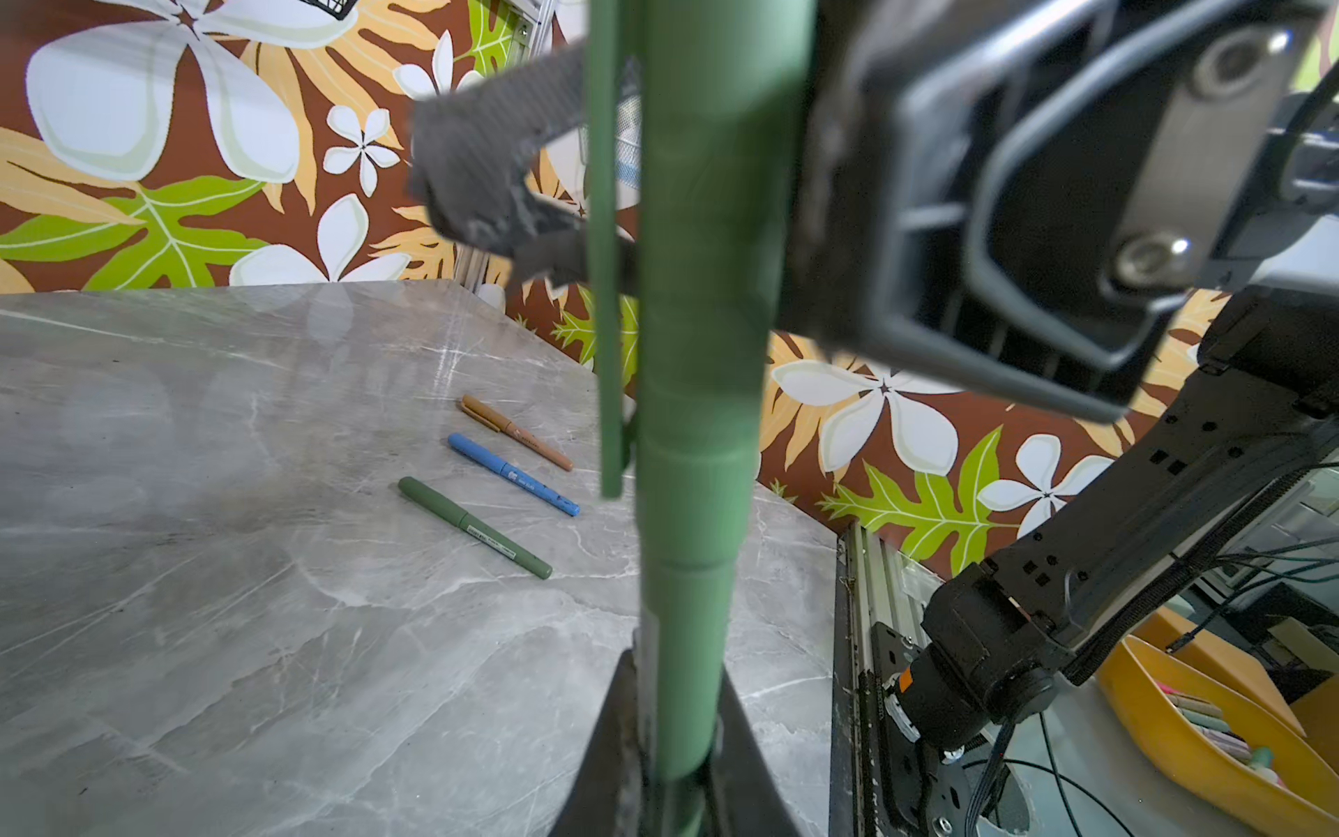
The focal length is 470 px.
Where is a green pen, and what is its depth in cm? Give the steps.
Location: (411, 486)
Edges: (399, 480), (550, 574)
Size in the image = √((550 − 399)² + (574 − 480)²) = 178 px
Physical size ≈ 13.8 cm
Distance from the camera = focal length × physical size / size in the image = 470 × 13.8 / 178 = 36.4 cm
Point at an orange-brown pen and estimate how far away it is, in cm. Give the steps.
Location: (471, 405)
Edges: (461, 400), (573, 466)
Size in the image = √((573 − 461)² + (466 − 400)²) = 130 px
Physical size ≈ 13.5 cm
Distance from the camera = focal length × physical size / size in the image = 470 × 13.5 / 130 = 48.8 cm
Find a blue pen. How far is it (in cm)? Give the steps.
Location: (462, 446)
Edges: (448, 436), (579, 512)
Size in the image = √((579 − 448)² + (512 − 436)²) = 151 px
Physical size ≈ 14.0 cm
Distance from the camera = focal length × physical size / size in the image = 470 × 14.0 / 151 = 43.6 cm
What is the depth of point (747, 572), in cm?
49.2
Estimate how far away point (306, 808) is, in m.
0.21
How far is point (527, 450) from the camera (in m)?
0.49
